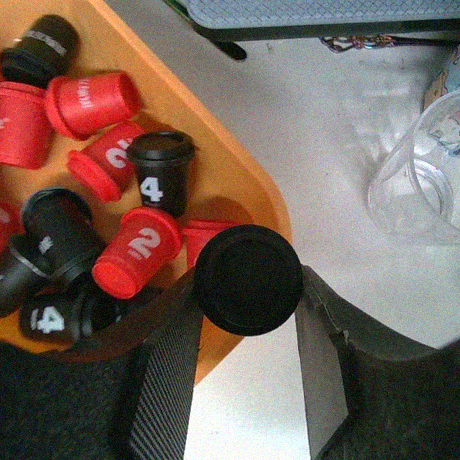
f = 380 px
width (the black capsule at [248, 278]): 3.7 centimeters
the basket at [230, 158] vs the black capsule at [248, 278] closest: the black capsule
